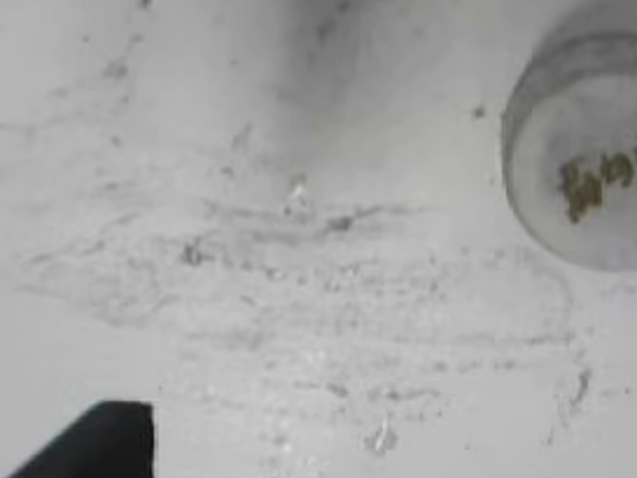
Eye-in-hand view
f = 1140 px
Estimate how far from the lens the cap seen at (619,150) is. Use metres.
Approximately 0.140 metres.
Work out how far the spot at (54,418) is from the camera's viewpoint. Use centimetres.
Estimated at 19.2 centimetres.
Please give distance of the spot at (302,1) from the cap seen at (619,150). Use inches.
Around 1.8 inches.
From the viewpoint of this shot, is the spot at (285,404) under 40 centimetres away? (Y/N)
Y.
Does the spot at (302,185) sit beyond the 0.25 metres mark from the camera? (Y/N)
N.
